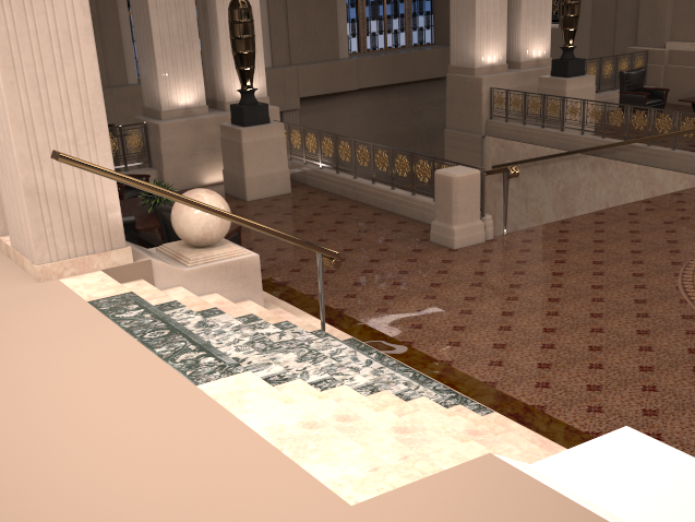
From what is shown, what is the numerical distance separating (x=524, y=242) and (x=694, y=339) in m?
3.15

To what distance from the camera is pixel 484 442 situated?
217 inches

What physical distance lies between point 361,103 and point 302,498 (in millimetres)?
20972

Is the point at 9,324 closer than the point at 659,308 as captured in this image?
Yes

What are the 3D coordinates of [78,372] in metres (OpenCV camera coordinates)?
(-1.55, 0.64, 5.49)

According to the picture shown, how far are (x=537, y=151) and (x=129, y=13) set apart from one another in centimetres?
979

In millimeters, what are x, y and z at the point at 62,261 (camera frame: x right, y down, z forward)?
(-2119, 10, 7227)

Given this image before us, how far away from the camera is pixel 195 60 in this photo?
1438cm

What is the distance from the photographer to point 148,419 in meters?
4.85

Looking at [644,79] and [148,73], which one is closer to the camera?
[148,73]

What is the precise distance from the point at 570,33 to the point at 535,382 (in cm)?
1035

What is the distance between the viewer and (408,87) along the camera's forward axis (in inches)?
988

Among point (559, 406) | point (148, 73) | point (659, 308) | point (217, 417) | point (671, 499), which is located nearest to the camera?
point (671, 499)

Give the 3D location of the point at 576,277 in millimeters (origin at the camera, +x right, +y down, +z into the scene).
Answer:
(2285, 176, 9670)

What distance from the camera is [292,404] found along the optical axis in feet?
16.2

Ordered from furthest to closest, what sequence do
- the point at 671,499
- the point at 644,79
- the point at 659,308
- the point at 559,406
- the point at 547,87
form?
the point at 644,79, the point at 547,87, the point at 659,308, the point at 559,406, the point at 671,499

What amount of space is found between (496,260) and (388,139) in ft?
49.5

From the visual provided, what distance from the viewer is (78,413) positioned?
4970 millimetres

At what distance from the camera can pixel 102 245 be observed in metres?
7.39

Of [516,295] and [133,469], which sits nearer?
[133,469]

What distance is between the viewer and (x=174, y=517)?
394cm

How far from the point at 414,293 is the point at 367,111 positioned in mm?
15623

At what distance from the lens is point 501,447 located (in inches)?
215
